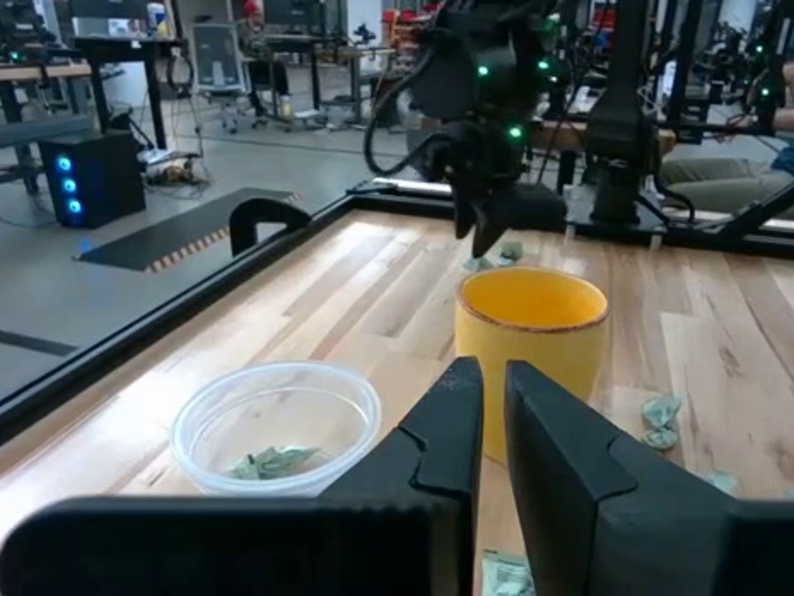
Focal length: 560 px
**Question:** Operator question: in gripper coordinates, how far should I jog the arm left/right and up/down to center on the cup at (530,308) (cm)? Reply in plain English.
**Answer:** The alignment correction needed for the cup at (530,308) in the end effector's frame is 4 centimetres to the right and 7 centimetres down.

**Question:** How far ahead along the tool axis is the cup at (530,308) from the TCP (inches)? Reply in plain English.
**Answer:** Projected onto the approach axis, the distance from the fingertips to the cup at (530,308) comes to 9 inches.

